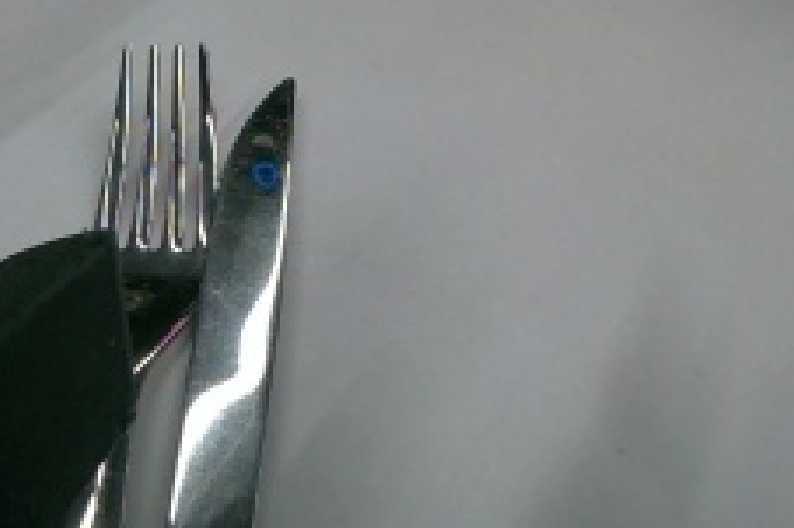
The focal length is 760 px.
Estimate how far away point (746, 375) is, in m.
0.146
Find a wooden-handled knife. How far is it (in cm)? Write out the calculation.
Position in the image: (243, 295)
Opposite edges: (193, 348), (270, 356)
Size in the image = sqrt((270 - 193)^2 + (356 - 348)^2) = 77 px
True size ≈ 1.3 cm
Distance = focal length * true size / size in the image = 760 * 1.3 / 77 = 12.8 cm
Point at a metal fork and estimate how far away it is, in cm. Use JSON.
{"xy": [155, 159], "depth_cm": 16.4}
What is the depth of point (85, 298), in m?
0.074
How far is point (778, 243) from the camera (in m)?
0.167
